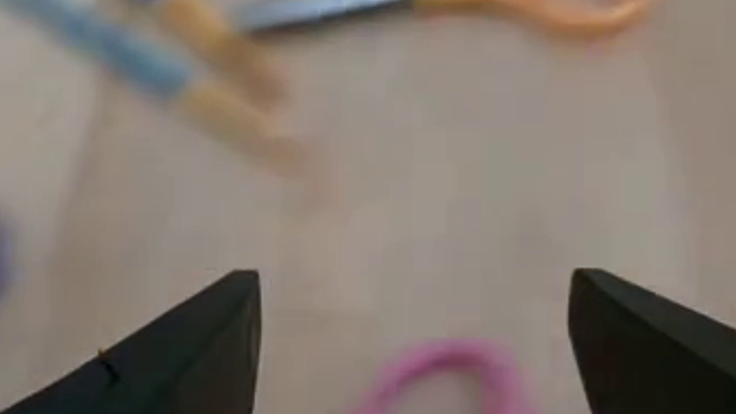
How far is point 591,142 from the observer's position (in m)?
0.173

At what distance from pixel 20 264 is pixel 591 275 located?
11.9cm

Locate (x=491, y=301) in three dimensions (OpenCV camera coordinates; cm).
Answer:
(2.7, 2.0, 15.4)

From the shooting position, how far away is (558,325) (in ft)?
0.499

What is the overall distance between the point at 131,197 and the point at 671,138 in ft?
0.430

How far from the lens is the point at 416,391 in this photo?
0.144m

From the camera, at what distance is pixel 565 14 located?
0.187 m

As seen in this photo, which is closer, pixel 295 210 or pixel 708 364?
pixel 708 364

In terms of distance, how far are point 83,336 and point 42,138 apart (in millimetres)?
52

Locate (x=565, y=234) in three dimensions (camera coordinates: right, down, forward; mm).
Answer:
(45, 6, 162)

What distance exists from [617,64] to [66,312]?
14.7cm

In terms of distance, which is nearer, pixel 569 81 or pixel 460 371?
pixel 460 371

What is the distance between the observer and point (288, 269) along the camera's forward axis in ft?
0.509

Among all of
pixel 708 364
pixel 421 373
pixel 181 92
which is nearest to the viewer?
pixel 708 364

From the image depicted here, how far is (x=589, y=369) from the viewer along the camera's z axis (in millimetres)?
102

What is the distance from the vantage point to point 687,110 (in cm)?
17.9

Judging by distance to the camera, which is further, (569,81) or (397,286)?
(569,81)

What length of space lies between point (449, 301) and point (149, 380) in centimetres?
9.3

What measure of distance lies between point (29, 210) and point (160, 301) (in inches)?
1.54

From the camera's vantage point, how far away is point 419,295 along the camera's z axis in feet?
0.505

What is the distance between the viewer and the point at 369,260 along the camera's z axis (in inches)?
6.18

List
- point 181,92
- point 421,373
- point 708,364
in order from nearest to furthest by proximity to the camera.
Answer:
point 708,364, point 421,373, point 181,92

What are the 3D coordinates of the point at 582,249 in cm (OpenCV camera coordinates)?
(4.8, 0.9, 16.0)
